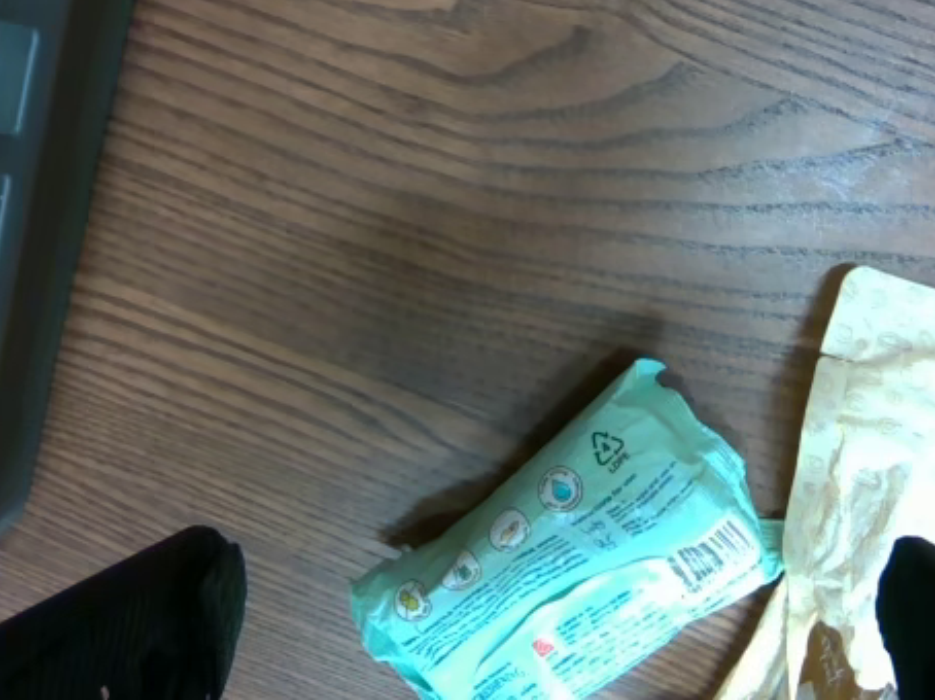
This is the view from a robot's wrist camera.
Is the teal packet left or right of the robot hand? Right
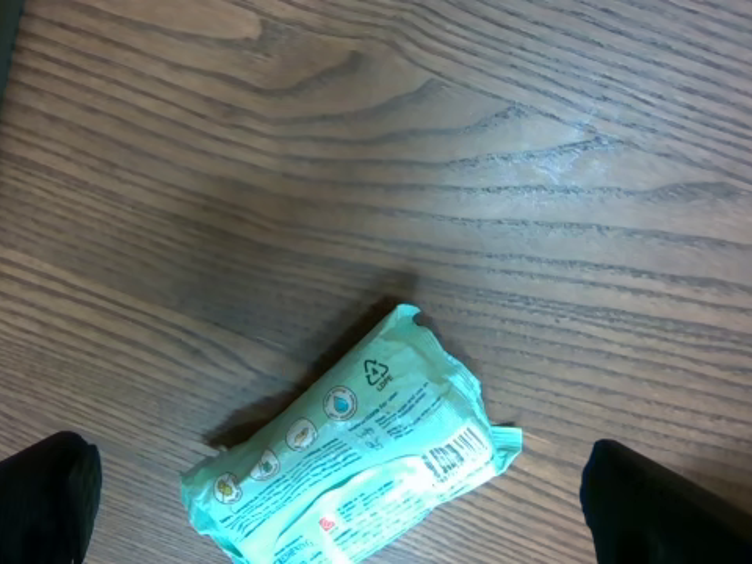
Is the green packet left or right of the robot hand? Right
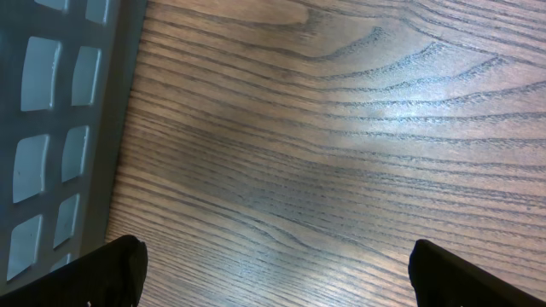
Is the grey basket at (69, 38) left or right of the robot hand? Left
